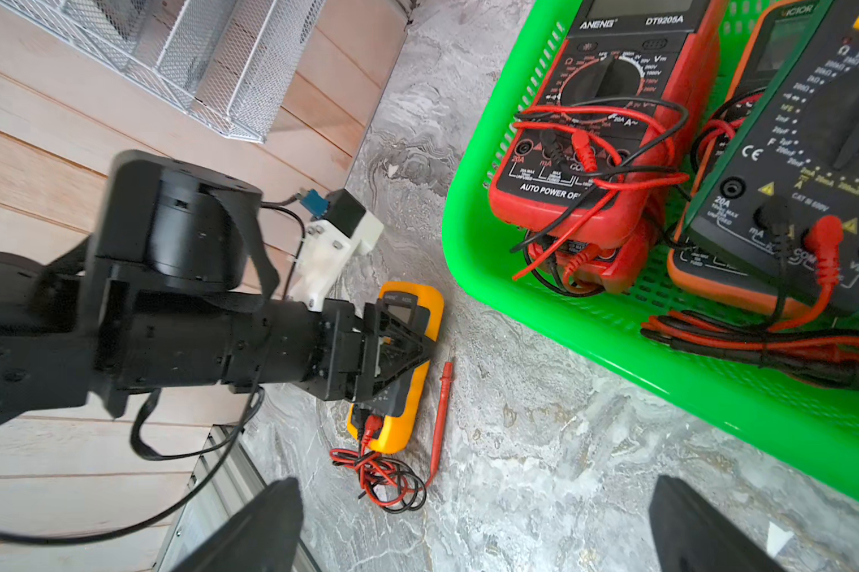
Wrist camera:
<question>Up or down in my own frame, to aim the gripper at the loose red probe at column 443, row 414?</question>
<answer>down</answer>
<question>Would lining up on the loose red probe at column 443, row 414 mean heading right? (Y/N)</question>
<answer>N</answer>
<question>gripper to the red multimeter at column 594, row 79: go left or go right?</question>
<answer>right</answer>
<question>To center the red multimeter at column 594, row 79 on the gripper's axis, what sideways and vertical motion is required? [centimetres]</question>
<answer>6.5 centimetres right; 8.9 centimetres up</answer>
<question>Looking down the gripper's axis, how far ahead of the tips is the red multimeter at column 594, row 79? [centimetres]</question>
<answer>around 18.4 centimetres</answer>
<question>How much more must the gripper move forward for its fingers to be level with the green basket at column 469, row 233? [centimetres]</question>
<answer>around 18.3 centimetres</answer>
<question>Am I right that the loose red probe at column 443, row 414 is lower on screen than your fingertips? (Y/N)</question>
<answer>N</answer>
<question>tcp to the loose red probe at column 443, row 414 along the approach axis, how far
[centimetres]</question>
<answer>around 19.2 centimetres</answer>
